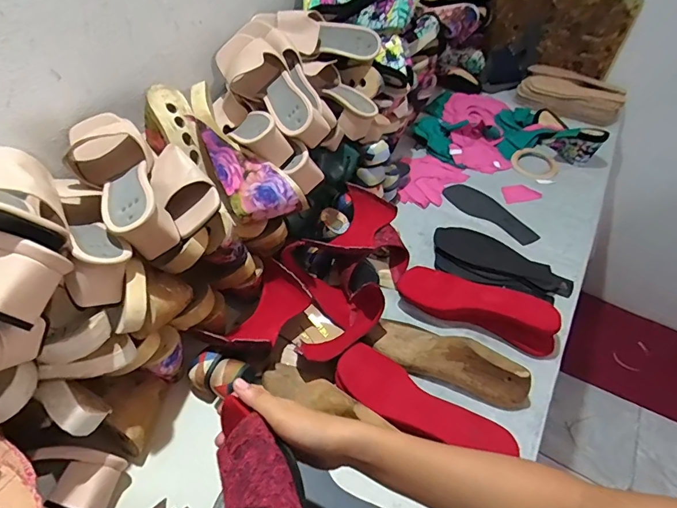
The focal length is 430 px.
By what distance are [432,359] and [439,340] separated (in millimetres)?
33

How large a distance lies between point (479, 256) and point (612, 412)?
1.033 meters

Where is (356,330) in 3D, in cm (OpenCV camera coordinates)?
(2.7, 11.4, 64.6)

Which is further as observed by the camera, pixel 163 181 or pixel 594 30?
pixel 594 30

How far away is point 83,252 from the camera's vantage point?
1.375ft

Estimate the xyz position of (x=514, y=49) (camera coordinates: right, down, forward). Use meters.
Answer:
(0.551, -0.640, 1.364)

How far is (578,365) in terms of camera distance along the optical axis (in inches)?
60.06

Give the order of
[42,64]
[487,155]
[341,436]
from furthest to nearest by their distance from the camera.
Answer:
[487,155], [42,64], [341,436]

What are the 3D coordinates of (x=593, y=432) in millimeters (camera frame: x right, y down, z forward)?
(803, 562, 1368)

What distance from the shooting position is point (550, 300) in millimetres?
740

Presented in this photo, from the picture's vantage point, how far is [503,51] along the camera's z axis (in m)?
1.304

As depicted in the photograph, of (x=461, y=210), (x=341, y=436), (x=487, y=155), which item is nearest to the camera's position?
(x=341, y=436)

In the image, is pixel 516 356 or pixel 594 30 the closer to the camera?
pixel 516 356

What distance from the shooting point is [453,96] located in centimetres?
121.7

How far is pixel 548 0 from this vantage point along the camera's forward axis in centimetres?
123.4

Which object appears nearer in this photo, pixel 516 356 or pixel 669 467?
pixel 516 356

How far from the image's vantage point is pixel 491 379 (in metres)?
0.578

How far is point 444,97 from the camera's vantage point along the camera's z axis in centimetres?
127.2

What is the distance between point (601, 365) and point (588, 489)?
4.635ft

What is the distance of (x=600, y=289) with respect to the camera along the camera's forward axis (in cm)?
172.5

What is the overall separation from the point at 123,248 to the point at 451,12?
112.1 cm

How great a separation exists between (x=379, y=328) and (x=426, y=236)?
26.1 cm

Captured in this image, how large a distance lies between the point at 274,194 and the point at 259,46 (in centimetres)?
25.7
